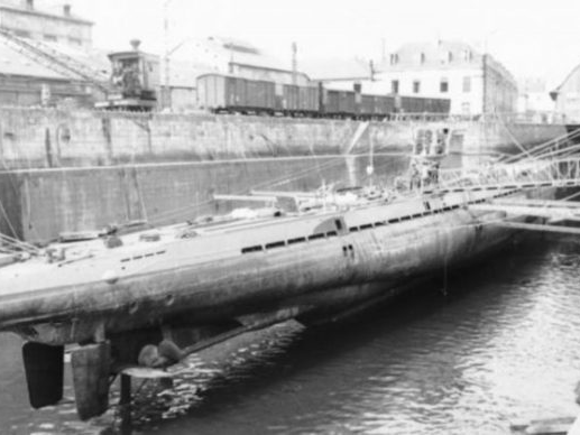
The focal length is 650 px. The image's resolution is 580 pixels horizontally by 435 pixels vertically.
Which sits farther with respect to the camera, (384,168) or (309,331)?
(384,168)

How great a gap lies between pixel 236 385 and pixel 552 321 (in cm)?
1361

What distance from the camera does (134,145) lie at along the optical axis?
35.1 m

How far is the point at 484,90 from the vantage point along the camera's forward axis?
78.3 meters

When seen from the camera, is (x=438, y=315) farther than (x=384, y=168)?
No

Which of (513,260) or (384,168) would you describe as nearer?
(513,260)

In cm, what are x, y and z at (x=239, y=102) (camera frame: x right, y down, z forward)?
(-371, -844, 4748)

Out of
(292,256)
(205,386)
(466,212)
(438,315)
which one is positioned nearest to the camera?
(205,386)

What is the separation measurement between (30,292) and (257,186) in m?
28.2

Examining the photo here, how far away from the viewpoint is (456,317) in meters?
26.7

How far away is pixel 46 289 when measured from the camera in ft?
55.3

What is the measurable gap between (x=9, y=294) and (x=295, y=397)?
833 cm

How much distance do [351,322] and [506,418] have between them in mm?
9045

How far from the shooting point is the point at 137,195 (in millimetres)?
34574

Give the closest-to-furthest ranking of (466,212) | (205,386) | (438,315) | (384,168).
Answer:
(205,386), (438,315), (466,212), (384,168)

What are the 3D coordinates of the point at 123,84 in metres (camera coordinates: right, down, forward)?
(-11.12, -8.91, 42.84)

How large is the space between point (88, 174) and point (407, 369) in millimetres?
18748

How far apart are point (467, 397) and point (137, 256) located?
1041cm

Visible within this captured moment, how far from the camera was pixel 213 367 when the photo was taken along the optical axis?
20.6 meters

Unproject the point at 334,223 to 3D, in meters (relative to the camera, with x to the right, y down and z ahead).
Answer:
(1.75, 0.24, 25.59)

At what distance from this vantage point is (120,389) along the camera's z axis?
18.2 meters

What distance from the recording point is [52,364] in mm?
16956

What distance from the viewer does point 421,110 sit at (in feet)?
227
